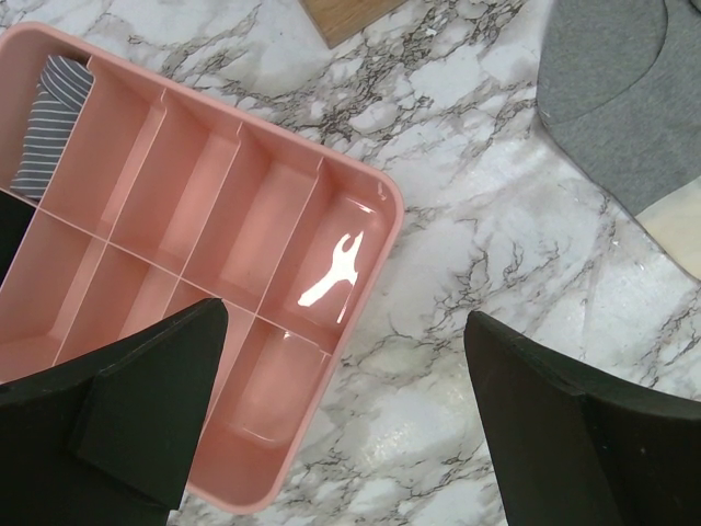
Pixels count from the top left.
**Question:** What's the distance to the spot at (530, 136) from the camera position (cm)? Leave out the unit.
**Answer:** 34.0

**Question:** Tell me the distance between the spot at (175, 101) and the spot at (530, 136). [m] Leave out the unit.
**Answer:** 0.270

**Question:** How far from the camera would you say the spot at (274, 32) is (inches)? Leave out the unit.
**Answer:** 14.3

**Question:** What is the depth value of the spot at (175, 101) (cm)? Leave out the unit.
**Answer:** 29.9

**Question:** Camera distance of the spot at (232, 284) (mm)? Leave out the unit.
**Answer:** 354

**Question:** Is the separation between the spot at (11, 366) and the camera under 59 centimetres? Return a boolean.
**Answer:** True

